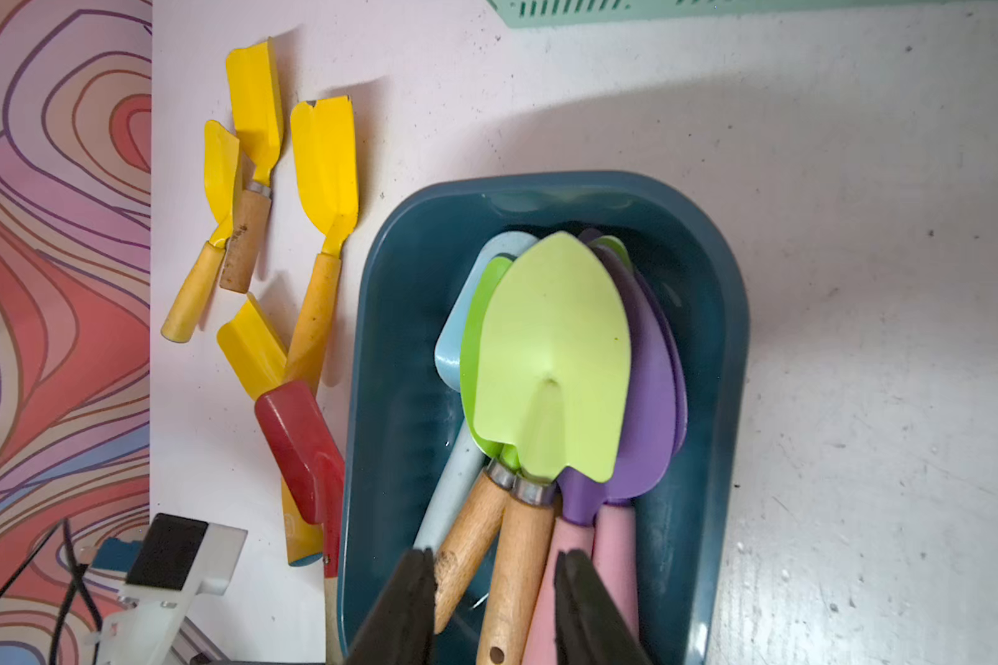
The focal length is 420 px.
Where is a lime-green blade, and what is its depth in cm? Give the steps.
Position in the image: (552, 366)
Edge pixels: (542, 479), (566, 234)
Apparent size = √((566 - 542)² + (479 - 234)²) = 246 px
True size ≈ 10.2 cm
Depth = focal length × true size / apparent size = 420 × 10.2 / 246 = 17.4 cm
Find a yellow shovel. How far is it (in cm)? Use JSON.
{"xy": [320, 123], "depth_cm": 29.6}
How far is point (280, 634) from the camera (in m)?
0.37
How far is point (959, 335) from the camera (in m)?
0.14
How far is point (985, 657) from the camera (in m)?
0.14
